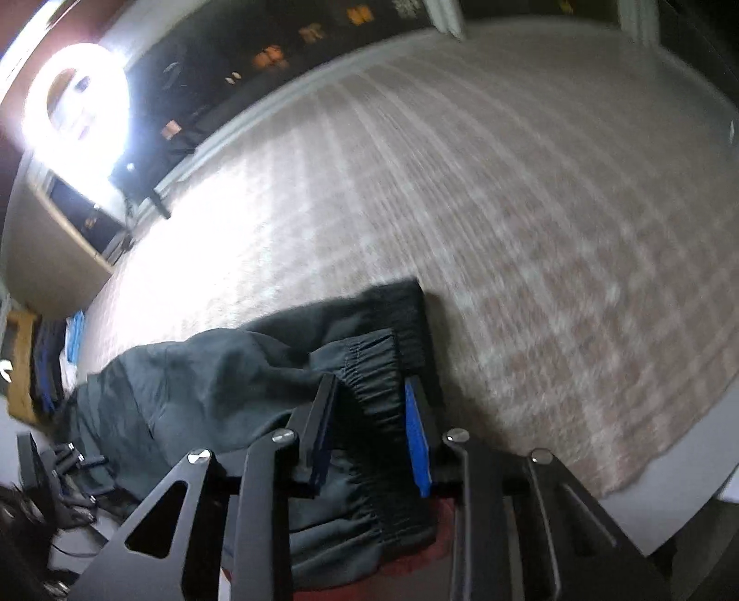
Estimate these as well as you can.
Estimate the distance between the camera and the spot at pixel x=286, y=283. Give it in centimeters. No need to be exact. around 24 centimetres
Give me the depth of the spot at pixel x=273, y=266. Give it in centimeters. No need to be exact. around 25 centimetres
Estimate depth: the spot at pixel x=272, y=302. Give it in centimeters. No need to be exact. around 23 centimetres
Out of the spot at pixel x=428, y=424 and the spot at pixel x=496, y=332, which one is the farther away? the spot at pixel x=496, y=332
